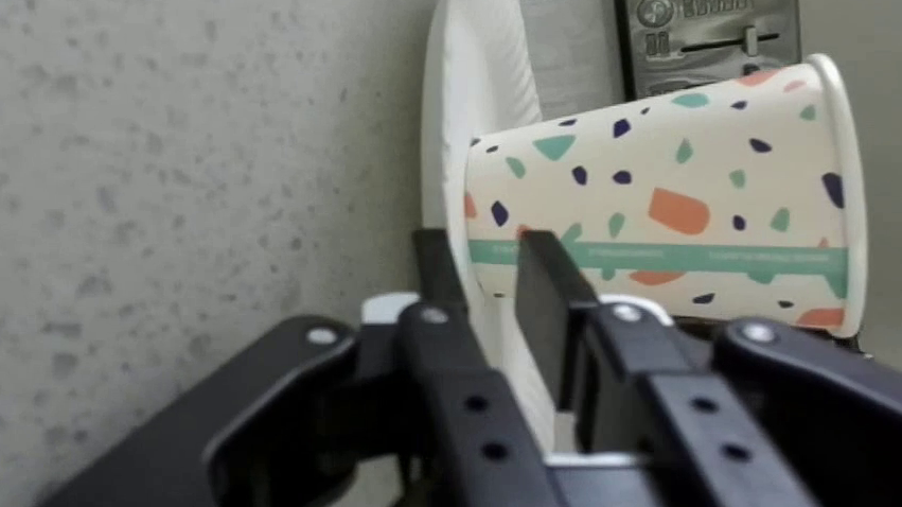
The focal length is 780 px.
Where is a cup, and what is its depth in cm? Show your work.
Position in the image: (660, 198)
Opposite edges: (464, 190), (865, 196)
Size in the image = sqrt((865 - 464)^2 + (196 - 190)^2) = 401 px
Physical size: about 9.6 cm
Distance from the camera = focal length * physical size / size in the image = 780 * 9.6 / 401 = 18.7 cm
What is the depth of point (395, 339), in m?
0.125
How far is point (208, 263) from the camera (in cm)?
12.9
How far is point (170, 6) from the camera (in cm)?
12.6
